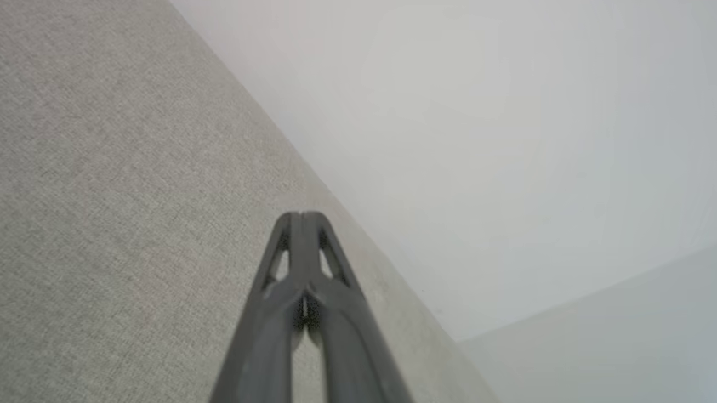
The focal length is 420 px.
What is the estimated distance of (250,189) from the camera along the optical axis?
0.311 m

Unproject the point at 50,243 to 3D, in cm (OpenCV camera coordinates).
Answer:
(-13.1, 1.9, 16.4)

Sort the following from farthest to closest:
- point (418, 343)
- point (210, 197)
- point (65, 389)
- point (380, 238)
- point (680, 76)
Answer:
point (380, 238), point (680, 76), point (418, 343), point (210, 197), point (65, 389)

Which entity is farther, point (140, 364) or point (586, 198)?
point (586, 198)

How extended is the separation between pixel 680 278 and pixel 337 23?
785 millimetres

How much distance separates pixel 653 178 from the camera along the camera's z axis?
69.4 cm

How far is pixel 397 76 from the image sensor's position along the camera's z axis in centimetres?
58.1

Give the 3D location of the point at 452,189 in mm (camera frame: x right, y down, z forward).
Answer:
(147, -23, 702)

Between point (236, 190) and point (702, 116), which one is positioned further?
point (702, 116)

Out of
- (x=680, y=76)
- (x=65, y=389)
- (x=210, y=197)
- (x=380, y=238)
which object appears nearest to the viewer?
(x=65, y=389)

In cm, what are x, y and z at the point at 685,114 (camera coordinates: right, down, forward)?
(46.2, -12.5, 63.0)

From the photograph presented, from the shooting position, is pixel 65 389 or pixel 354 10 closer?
pixel 65 389

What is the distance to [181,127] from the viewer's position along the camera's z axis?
27.6 centimetres

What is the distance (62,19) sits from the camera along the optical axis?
22.5 centimetres

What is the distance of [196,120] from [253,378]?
0.270m

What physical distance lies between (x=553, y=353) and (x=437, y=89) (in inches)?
26.16

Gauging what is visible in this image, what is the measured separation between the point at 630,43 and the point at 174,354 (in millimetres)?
629

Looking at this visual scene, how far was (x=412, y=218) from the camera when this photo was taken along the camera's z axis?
73.7 cm

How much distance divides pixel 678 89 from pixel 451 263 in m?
0.427

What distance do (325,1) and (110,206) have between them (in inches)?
16.64

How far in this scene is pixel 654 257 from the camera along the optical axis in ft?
2.633

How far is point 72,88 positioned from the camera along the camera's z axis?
20.7cm

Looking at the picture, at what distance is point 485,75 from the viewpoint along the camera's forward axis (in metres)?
0.583
